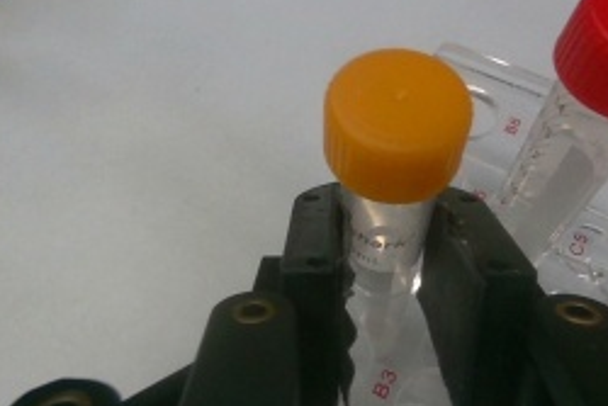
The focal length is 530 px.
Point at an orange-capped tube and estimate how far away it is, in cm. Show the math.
Position in the image: (400, 108)
Endpoints: (331, 170), (456, 170)
Span in the image = 456 - 331 = 125 px
Real span ≈ 1.4 cm
Distance from the camera = focal length × real span / span in the image = 530 × 1.4 / 125 = 5.9 cm
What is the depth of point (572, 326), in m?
0.067
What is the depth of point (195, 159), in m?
0.214
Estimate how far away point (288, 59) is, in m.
0.244
